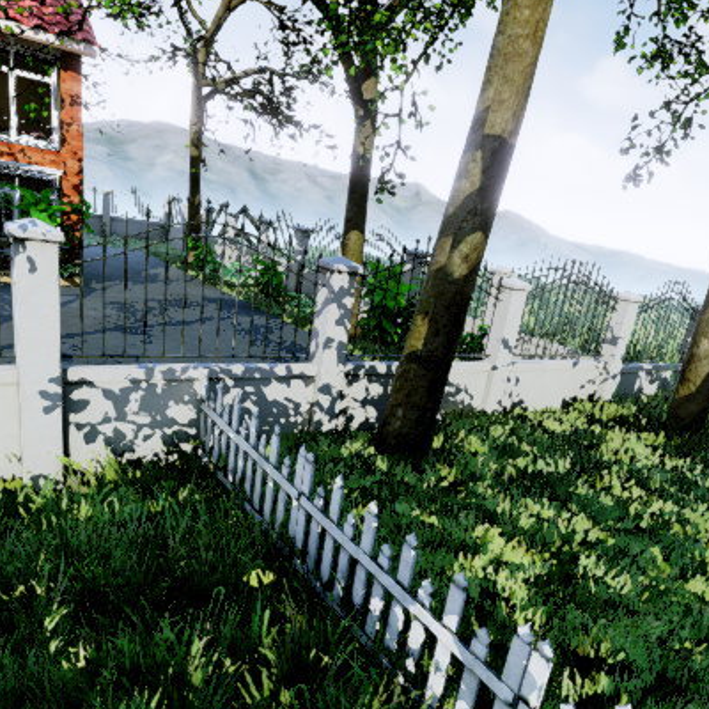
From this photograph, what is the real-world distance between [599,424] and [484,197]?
5.22 metres

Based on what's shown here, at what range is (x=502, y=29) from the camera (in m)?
6.38

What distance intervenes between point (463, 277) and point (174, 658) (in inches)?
191

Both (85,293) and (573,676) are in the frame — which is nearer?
(573,676)

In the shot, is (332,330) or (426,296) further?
(332,330)

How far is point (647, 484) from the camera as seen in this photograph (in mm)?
7327

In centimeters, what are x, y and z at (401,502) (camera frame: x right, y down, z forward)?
(50, 156, 575)

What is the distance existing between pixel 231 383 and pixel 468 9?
14.2 m

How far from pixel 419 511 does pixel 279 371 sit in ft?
8.66

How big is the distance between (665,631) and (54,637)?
4.59 metres

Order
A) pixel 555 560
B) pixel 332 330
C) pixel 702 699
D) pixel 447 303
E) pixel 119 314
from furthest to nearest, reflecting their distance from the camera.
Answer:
pixel 119 314 → pixel 332 330 → pixel 447 303 → pixel 555 560 → pixel 702 699

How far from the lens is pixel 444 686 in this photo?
3.25m

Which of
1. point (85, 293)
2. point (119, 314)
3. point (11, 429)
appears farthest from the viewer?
point (85, 293)

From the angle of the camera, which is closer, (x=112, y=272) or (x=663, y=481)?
(x=663, y=481)

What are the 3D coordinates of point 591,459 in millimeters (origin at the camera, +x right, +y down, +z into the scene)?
(3258, 1468, 7536)

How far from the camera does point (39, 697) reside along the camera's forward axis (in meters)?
3.23

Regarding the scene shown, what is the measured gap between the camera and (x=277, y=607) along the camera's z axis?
14.2 feet

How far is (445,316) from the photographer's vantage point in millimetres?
6708

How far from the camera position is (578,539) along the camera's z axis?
5.53 meters

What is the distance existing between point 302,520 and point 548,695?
7.42 feet

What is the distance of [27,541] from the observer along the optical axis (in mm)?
4823

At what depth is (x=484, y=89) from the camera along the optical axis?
21.3ft

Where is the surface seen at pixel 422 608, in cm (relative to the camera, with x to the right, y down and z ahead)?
(43, 160, 337)
